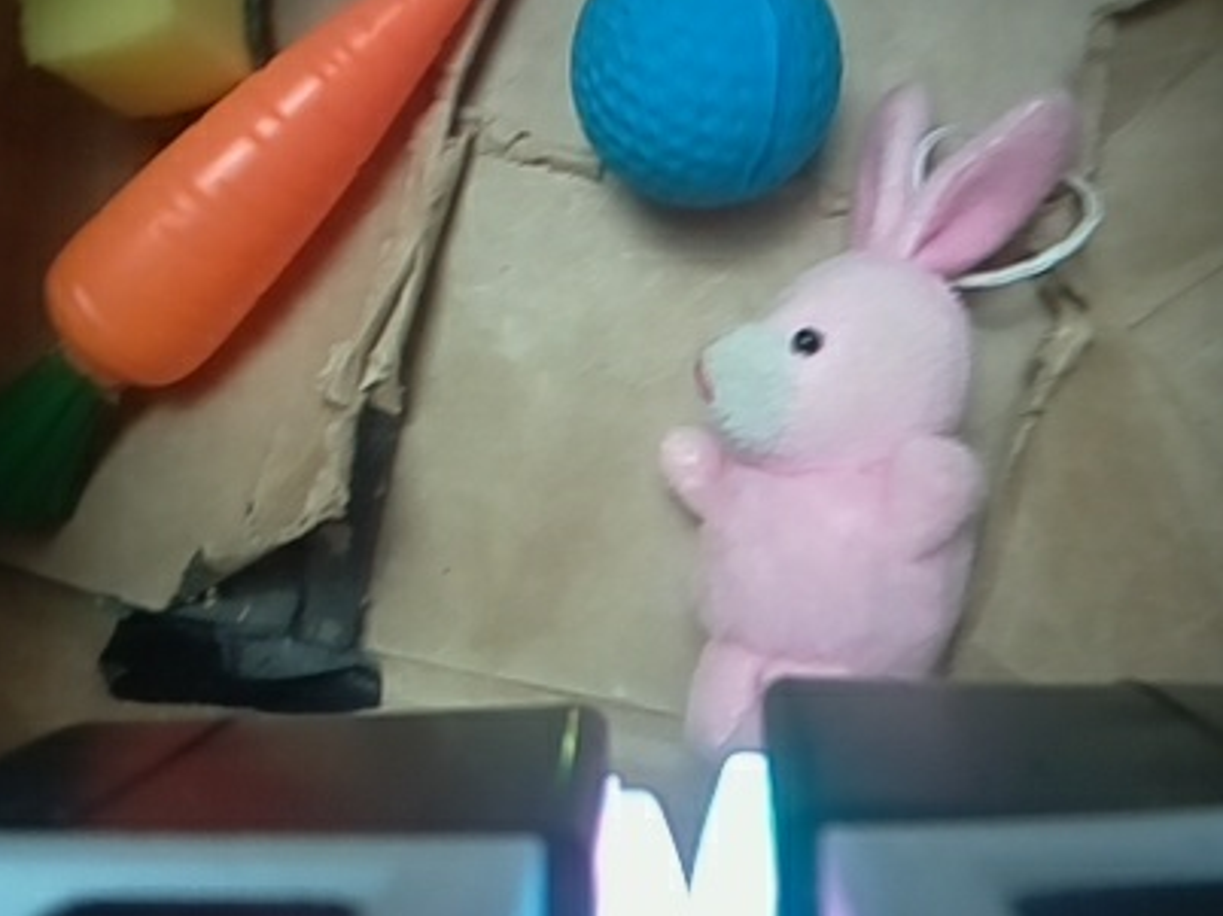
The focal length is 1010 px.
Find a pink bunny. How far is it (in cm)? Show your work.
Position in the image: (832, 488)
Endpoints: (698, 378), (955, 440)
Size in the image = √((955 - 698)² + (440 - 378)²) = 264 px
Actual size ≈ 3.7 cm
Depth = focal length · actual size / size in the image = 1010 · 3.7 / 264 = 14.2 cm
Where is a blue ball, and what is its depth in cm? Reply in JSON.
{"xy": [704, 47], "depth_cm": 13.7}
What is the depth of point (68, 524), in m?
0.18
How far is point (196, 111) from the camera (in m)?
0.17
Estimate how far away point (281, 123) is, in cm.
15.7
